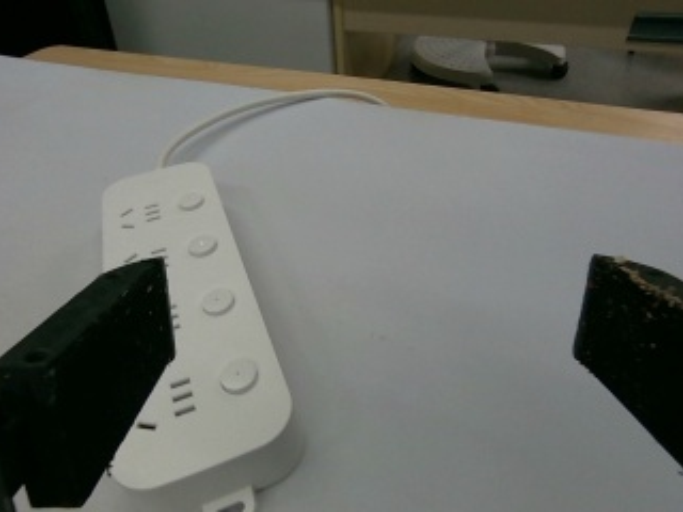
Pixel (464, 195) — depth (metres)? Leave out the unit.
0.309
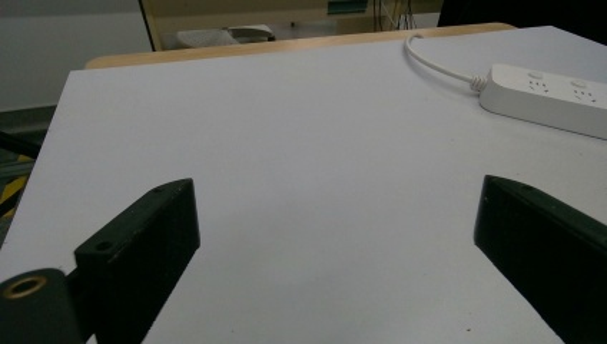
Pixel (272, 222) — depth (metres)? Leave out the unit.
0.210
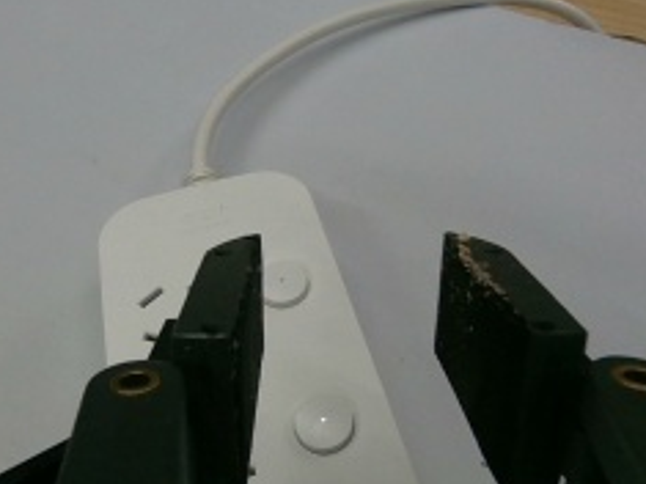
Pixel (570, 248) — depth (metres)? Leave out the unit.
0.206
